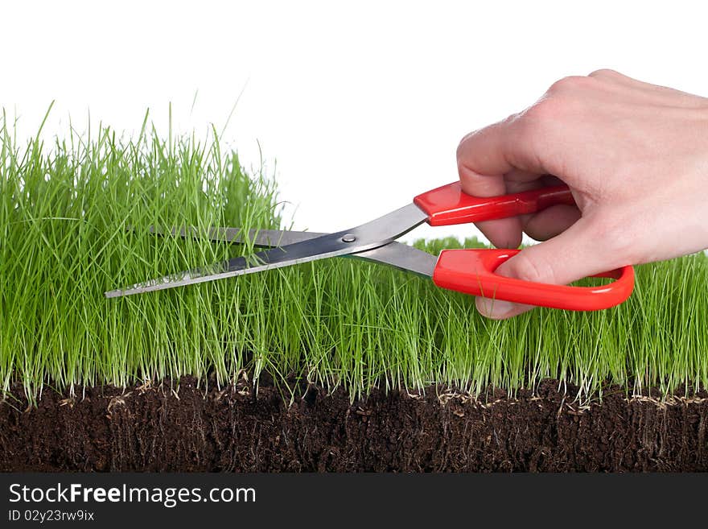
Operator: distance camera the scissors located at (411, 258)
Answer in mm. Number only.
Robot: 388
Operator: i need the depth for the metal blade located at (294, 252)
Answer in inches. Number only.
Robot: 15.2
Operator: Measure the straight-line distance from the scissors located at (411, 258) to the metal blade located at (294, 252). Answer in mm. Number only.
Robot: 47
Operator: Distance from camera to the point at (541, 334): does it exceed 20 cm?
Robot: yes
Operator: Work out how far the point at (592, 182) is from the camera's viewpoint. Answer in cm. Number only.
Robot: 35.5
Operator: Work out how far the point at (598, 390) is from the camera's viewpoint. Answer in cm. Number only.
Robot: 40.8
